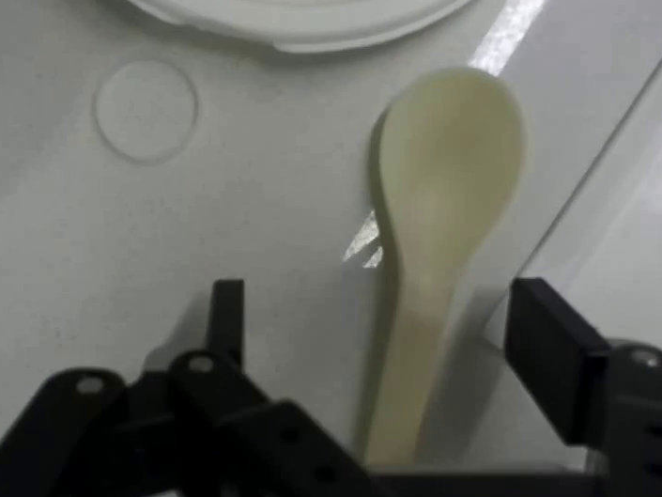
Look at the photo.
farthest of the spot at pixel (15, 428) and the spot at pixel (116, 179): The spot at pixel (116, 179).
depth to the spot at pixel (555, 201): 19 cm.
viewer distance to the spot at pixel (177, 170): 18 cm.
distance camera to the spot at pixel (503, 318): 18 cm.
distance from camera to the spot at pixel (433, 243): 18 cm.
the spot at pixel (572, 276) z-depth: 19 cm.
